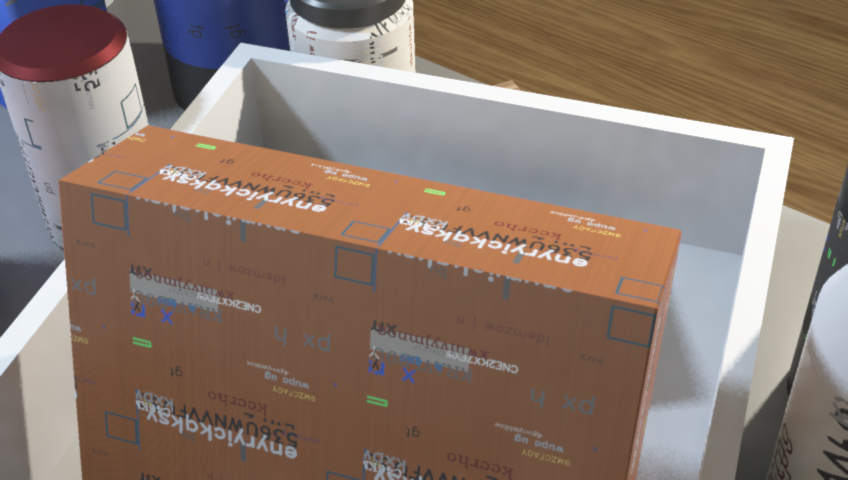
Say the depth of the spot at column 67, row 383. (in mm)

523

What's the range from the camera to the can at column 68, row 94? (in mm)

558

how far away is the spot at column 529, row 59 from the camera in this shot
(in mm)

2176

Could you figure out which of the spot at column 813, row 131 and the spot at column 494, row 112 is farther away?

spot at column 813, row 131

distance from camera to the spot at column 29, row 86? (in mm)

554

